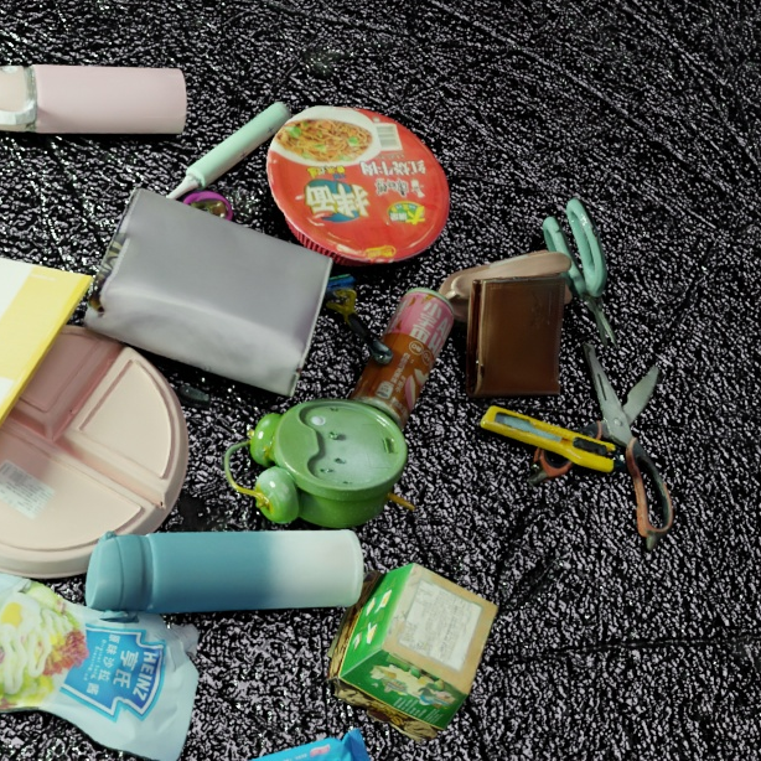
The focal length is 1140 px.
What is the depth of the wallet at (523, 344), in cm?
111.8
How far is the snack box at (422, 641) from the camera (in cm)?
92.2
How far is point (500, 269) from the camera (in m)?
1.124
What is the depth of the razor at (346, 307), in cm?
108.7
